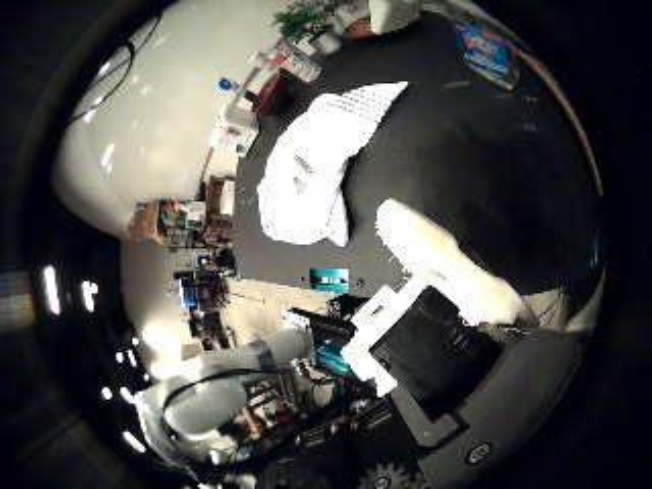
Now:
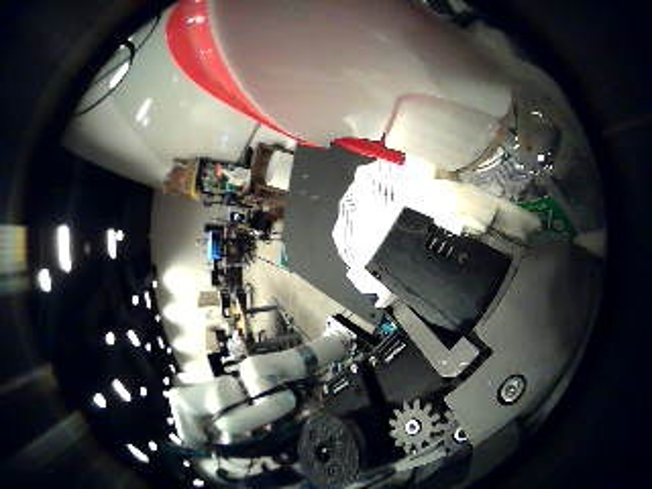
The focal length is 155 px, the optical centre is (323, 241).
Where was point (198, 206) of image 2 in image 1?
[164, 253]
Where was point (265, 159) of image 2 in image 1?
[218, 191]
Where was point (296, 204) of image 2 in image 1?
[239, 215]
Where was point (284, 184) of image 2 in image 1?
[233, 206]
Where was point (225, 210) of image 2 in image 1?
[191, 255]
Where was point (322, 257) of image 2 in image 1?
[260, 248]
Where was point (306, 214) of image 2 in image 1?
[246, 219]
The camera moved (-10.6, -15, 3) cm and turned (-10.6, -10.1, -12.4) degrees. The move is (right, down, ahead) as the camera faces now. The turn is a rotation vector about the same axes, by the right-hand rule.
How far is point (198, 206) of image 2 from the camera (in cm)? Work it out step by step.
Match in image 1: (164, 253)
Lens distortion: too large to triangulate
Depth ≈ 449.2 cm
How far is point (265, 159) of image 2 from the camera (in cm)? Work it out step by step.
Match in image 1: (218, 191)
Lens distortion: too large to triangulate
Depth ≈ 121.9 cm
